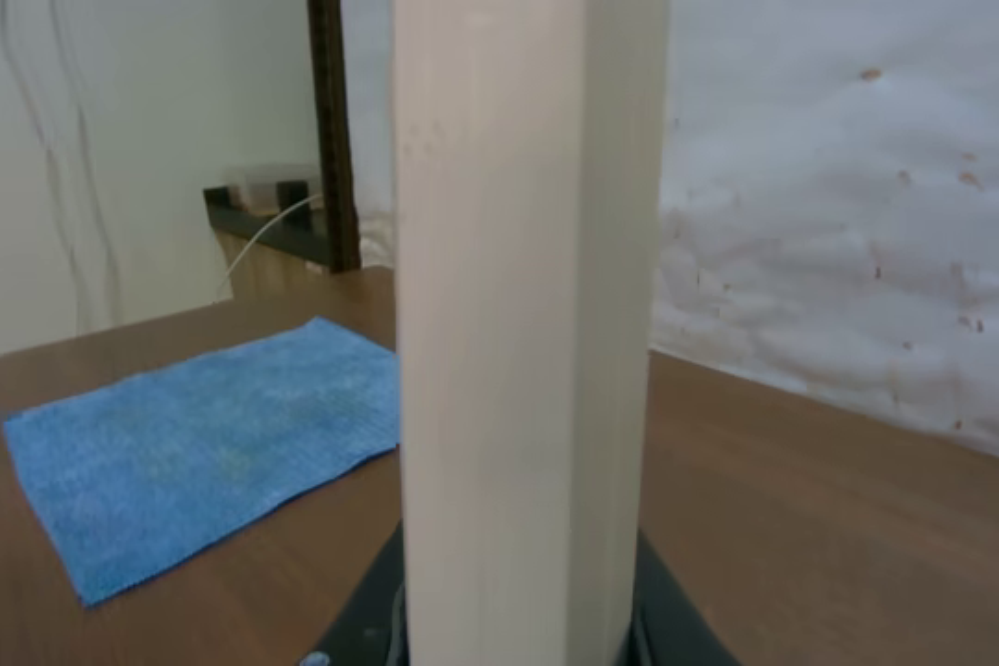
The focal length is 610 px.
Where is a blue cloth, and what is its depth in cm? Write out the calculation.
Pixel: (158, 459)
Opposite edges: (42, 517), (379, 348)
Apparent size = sqrt((379 - 42)^2 + (517 - 348)^2) = 377 px
Real size ≈ 30.2 cm
Depth = focal length * real size / apparent size = 610 * 30.2 / 377 = 48.9 cm
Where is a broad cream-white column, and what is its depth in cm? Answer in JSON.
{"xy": [528, 74], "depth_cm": 4.9}
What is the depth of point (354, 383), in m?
0.549
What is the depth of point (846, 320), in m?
0.463
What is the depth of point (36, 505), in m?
0.401
